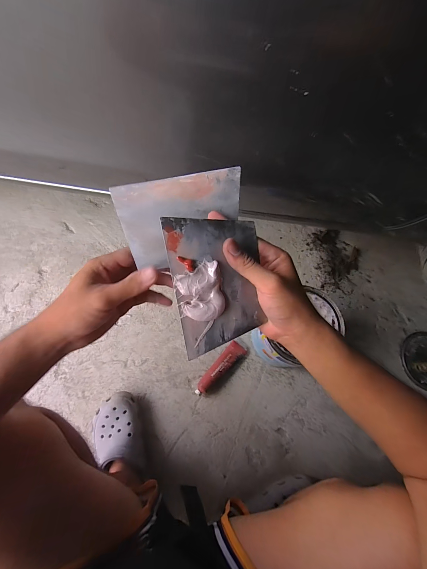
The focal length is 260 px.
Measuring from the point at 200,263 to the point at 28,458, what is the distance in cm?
31.9

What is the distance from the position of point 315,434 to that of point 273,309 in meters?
0.562

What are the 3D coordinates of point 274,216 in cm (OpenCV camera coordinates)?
(12.1, -13.5, 51.0)

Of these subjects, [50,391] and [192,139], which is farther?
[192,139]

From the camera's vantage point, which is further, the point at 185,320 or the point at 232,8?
the point at 232,8

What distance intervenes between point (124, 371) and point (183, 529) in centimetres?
38.3

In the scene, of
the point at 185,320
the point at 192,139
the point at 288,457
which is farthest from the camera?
the point at 192,139

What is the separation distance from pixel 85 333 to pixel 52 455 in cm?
20.2

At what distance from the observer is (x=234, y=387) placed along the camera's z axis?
2.224 feet

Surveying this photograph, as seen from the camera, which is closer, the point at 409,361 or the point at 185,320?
the point at 185,320

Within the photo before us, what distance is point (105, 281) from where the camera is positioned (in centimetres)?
27.9

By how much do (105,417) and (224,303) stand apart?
0.535 metres

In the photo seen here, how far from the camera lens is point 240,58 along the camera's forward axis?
2.451ft

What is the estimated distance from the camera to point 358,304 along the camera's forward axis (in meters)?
0.746

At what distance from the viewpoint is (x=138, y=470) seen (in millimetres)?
556

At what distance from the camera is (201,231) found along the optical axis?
0.258 m

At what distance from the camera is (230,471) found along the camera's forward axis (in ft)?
2.035

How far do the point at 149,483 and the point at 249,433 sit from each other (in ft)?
0.870

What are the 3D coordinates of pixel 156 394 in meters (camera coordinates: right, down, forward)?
(-0.149, 0.290, 0.675)

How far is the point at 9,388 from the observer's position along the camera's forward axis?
245 millimetres

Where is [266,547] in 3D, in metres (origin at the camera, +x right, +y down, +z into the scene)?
(0.068, 0.335, 0.326)

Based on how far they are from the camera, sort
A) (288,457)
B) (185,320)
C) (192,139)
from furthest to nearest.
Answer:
(192,139) → (288,457) → (185,320)

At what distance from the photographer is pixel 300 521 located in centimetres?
31.8
